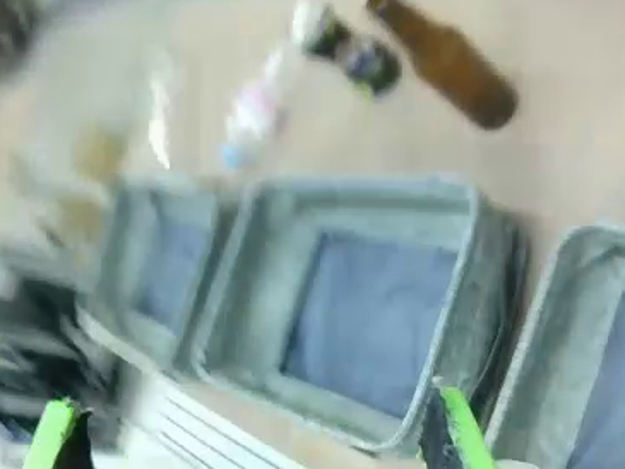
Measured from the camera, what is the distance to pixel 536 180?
542 millimetres

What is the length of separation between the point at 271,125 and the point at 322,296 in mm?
266

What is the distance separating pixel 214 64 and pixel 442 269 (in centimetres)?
56.0

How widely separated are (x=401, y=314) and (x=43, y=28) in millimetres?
4757

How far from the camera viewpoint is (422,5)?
0.690 m

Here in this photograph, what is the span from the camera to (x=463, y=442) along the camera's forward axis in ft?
0.397

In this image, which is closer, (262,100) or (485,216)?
(485,216)

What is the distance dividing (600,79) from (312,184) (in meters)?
0.293

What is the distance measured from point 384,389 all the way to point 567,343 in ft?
0.621

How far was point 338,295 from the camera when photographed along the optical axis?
0.661 m

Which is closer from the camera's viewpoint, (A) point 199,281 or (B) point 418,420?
(B) point 418,420

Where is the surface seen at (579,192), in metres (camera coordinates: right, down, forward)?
(0.232, -0.038, 0.510)

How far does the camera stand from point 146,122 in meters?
1.066

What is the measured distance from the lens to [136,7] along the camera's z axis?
336.1cm

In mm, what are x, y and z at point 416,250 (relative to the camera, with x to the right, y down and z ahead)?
(102, 15, 603)

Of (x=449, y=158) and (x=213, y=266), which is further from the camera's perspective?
(x=213, y=266)

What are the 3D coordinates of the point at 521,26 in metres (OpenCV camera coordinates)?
(0.215, -0.210, 0.590)

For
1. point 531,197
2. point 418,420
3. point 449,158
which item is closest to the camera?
point 418,420

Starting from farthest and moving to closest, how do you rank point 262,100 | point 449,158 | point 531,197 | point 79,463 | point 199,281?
1. point 262,100
2. point 199,281
3. point 449,158
4. point 531,197
5. point 79,463

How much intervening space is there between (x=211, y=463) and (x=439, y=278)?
535 millimetres

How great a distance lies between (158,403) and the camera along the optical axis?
1.039 metres

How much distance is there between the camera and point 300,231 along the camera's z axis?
696 mm

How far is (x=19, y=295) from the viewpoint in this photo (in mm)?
2482
